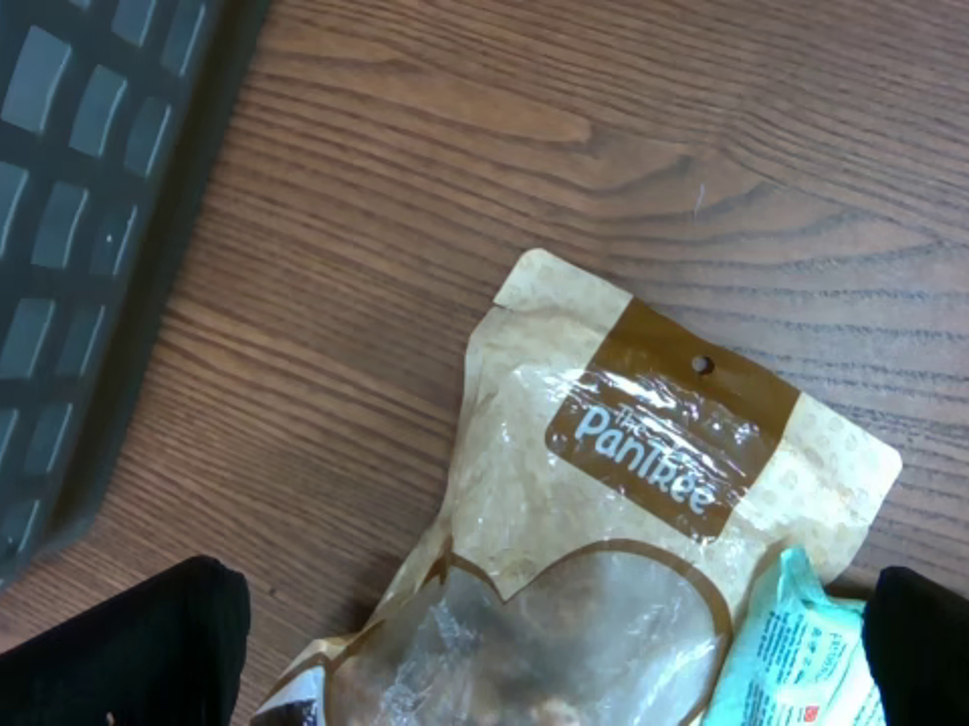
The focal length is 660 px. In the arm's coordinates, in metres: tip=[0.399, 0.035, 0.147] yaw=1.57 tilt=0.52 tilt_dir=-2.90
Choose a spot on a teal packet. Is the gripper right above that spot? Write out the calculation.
Teal packet: pixel (796, 678)
Going straight down, the gripper lands at: (596, 480)
Gap right in the image ≈ 0.063 m
Gap up in the image ≈ -0.059 m
Image right, in the arm's axes = (cos(yaw), sin(yaw)) = (cos(1.57), sin(1.57)) = (0.001, 1.000)
Image up, in the arm's axes = (-sin(yaw), cos(yaw)) = (-1.000, 0.001)
Move = gap right × image right + gap up × image up = 0.063 × (0.001, 1.000) + (-0.059) × (-1.000, 0.001) = (0.059, 0.063) m
Goal = tip + move = (0.399, 0.035) + (0.059, 0.063) = (0.458, 0.098) m
Distance to move = √(0.059² + 0.063²) = 0.086 m
Lined up (within 0.02 m)? 0.086 ≥ 0.02, so no
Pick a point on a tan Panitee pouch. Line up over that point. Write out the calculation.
Tan Panitee pouch: pixel (653, 466)
Going straight down, the gripper lands at: (596, 480)
Gap right in the image ≈ 0.019 m
Gap up in the image ≈ 0.005 m
Image right, in the arm's axes = (cos(yaw), sin(yaw)) = (cos(1.57), sin(1.57)) = (0.001, 1.000)
Image up, in the arm's axes = (-sin(yaw), cos(yaw)) = (-1.000, 0.001)
Move = gap right × image right + gap up × image up = 0.019 × (0.001, 1.000) + 0.005 × (-1.000, 0.001) = (-0.005, 0.019) m
Goal = tip + move = (0.399, 0.035) + (-0.005, 0.019) = (0.394, 0.054) m
Distance to move = √((-0.005)² + 0.019²) = 0.01965 m
Already lined up (within 0.02 m)? 0.01965 < 0.02, so yes
